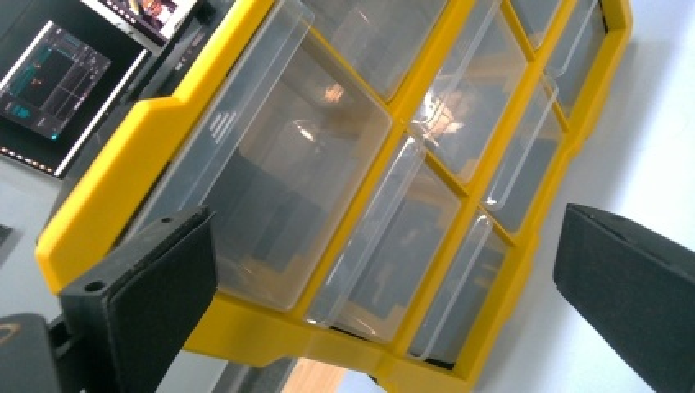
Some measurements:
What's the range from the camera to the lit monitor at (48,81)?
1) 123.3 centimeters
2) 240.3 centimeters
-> 1)
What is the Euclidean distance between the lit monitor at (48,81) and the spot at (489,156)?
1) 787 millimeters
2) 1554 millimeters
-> 2)
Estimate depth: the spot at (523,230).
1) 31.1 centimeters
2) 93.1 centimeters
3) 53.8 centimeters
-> 1)
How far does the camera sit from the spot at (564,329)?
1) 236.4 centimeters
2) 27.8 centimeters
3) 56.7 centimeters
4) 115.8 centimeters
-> 2)
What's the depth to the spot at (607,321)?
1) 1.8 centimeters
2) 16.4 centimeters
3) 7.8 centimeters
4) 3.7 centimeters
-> 3)
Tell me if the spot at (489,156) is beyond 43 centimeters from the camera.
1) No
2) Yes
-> 1)
